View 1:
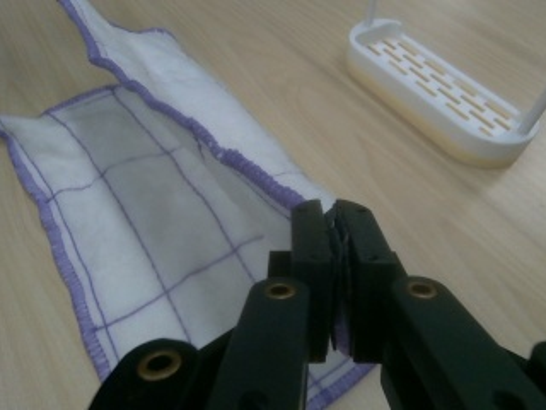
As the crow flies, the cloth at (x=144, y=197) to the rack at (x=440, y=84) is 0.237 m.
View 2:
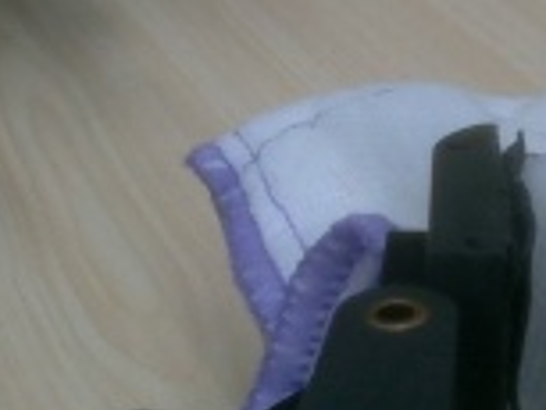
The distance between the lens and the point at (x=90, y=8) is 0.306 m.
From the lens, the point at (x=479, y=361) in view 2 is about 0.074 m away.
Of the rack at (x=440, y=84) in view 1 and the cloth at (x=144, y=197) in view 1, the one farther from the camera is the rack.
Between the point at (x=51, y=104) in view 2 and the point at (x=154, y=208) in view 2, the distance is 0.065 m.
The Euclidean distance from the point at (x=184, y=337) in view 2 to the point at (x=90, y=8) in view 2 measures 0.147 m.
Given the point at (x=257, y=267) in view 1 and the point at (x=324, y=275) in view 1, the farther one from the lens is the point at (x=257, y=267) in view 1.
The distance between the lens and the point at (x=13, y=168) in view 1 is 0.251 m.
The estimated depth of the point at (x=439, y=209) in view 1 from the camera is 0.231 m.
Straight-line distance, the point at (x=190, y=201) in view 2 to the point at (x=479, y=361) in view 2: 0.171 m.
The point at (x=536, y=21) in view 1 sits 0.369 m from the camera.
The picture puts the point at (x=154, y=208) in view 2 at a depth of 0.241 m.
